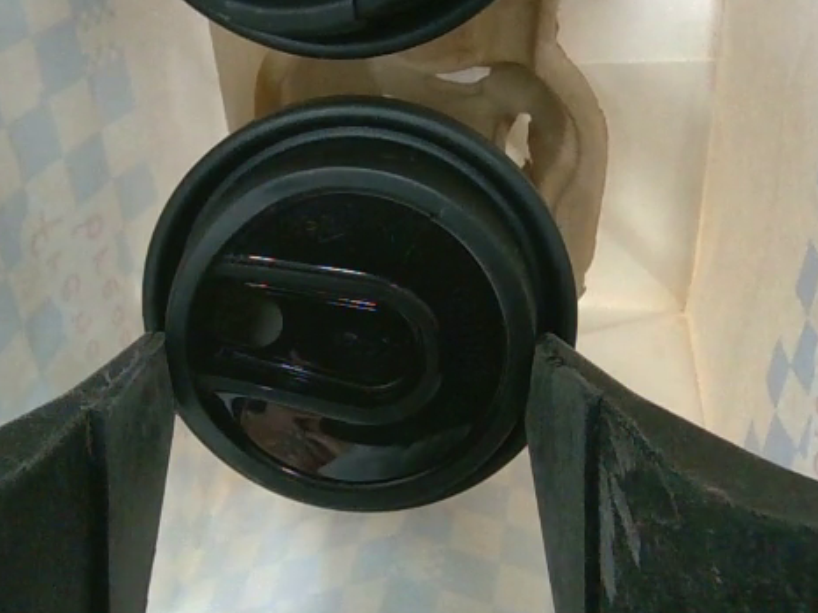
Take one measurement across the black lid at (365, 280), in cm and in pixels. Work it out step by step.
Real span ≈ 8.2 cm
Opposite edges: (271, 489), (439, 116)
Apparent span = sqrt((439 - 271)^2 + (489 - 116)^2) = 409 px
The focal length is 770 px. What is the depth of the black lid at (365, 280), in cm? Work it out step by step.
Depth = focal length * real span / apparent span = 770 * 8.2 / 409 = 15.4 cm
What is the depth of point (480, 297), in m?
0.140
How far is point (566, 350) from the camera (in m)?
0.131
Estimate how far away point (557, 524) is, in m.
0.119
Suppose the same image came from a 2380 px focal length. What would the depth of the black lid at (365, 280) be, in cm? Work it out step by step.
Depth = focal length * real span / apparent span = 2380 * 8.2 / 409 = 47.7 cm
